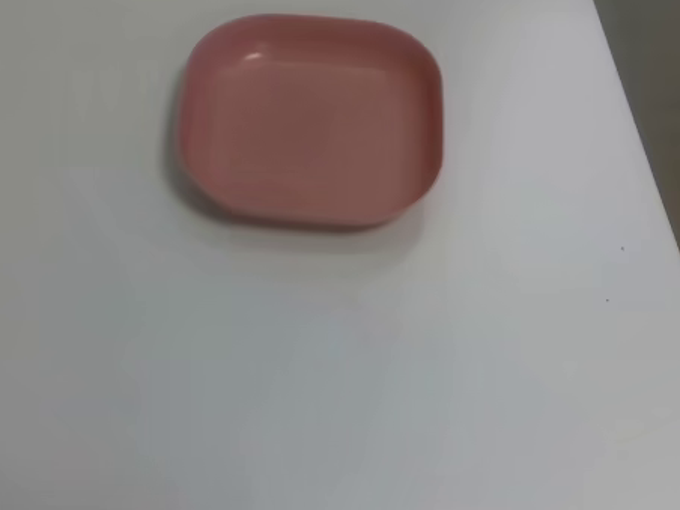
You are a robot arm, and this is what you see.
(1) how far the surface at (x=671, y=259) from the surface at (x=151, y=303)
Give it in centimetres. Round it. Just the number.
Solution: 27
(2) What distance is the surface at (x=321, y=98) from the camera at (centimetres)? Round it. Just the number.
Solution: 53
(3) In the actual world, the surface at (x=443, y=160) is how far from the surface at (x=21, y=88) (centimetres)? Round it. Just the number.
Solution: 24
(4) How far is the surface at (x=455, y=464) away from the surface at (x=321, y=98) (centimetres)? Round it. Just the number.
Solution: 23
